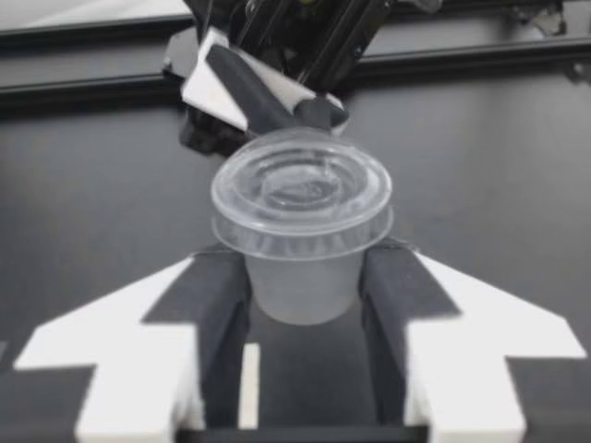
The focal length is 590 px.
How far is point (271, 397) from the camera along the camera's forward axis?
0.297 m

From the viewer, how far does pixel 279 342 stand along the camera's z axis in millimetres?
321
